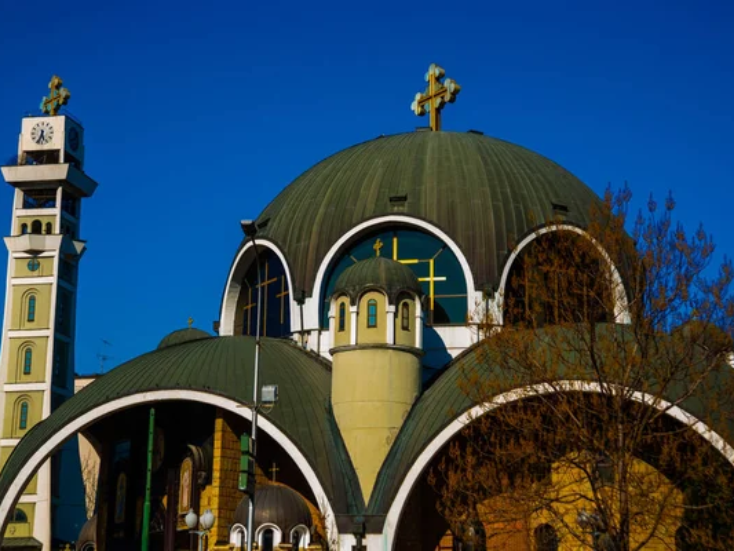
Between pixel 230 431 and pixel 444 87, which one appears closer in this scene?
pixel 230 431

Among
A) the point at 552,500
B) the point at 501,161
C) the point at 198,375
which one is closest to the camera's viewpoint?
the point at 552,500

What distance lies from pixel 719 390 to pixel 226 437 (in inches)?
468

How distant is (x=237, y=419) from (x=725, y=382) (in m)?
11.5

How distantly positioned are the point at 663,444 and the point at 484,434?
3.30 metres

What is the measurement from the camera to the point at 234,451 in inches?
1063

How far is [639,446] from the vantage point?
62.1 ft

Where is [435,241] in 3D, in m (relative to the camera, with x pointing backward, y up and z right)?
(-30.02, 0.85, 1.74)

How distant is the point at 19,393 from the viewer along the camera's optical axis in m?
40.7

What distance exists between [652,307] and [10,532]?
28.4 metres

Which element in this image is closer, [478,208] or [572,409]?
[572,409]

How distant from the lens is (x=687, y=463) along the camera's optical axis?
19.2 m

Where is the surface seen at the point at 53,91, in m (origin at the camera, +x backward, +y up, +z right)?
(-45.86, 7.11, -12.15)

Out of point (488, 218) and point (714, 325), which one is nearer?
point (714, 325)

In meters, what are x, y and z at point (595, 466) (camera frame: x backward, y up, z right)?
(-18.30, -2.94, 3.52)

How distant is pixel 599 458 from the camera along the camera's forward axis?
60.8 feet

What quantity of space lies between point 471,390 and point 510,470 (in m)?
2.72

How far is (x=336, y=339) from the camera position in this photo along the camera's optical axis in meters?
27.0

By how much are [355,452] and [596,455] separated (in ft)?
26.8

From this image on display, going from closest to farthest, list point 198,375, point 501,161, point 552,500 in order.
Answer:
point 552,500 → point 198,375 → point 501,161

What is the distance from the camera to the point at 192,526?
20707mm

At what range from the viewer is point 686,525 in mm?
18583

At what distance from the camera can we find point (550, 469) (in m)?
19.7
